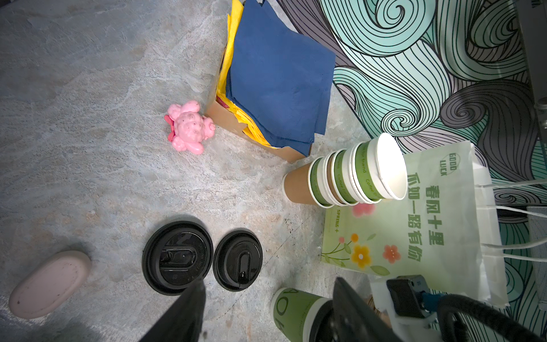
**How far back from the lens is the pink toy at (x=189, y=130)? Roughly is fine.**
27 cm

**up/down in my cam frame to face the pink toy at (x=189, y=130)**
up

